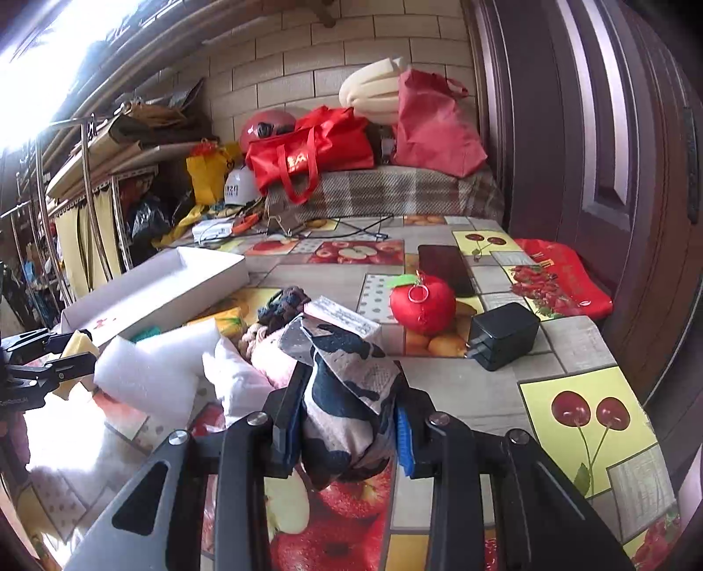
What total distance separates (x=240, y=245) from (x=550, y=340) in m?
0.608

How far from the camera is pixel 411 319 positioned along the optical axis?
0.824 feet

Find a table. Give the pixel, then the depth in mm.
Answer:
(567, 352), 201 mm

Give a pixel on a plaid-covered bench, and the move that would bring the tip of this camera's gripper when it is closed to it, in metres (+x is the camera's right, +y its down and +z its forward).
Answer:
(387,193), offset (0.110, -0.334, 0.599)

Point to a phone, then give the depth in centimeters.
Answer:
(444, 268), 37.8 centimeters

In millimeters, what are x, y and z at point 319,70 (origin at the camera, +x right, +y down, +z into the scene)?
(-118, -946, 829)

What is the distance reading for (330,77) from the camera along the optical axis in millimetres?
842

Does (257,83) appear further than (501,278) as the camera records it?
Yes

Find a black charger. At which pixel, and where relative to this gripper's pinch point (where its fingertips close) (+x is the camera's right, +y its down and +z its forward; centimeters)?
[503,336], offset (12.7, -0.5, 6.6)

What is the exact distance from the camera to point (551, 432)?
0.139 meters

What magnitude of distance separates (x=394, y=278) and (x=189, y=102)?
128.4 cm

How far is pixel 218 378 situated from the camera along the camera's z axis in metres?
0.181

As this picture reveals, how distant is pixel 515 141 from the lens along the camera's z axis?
543mm

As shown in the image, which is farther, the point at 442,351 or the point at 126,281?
the point at 126,281

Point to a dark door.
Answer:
(593,132)

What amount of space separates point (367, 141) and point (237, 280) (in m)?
0.615

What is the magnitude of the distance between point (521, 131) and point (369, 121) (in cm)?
48.5

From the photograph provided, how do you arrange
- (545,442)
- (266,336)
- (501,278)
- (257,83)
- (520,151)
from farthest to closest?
(257,83) > (520,151) > (501,278) > (266,336) > (545,442)

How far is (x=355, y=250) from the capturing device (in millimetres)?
485

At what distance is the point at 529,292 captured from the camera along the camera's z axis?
0.301 meters

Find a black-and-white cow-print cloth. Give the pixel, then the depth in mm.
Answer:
(347, 395), 86 mm

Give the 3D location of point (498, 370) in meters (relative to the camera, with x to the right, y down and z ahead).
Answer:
(0.134, 0.064, 0.208)

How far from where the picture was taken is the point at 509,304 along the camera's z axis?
0.761ft
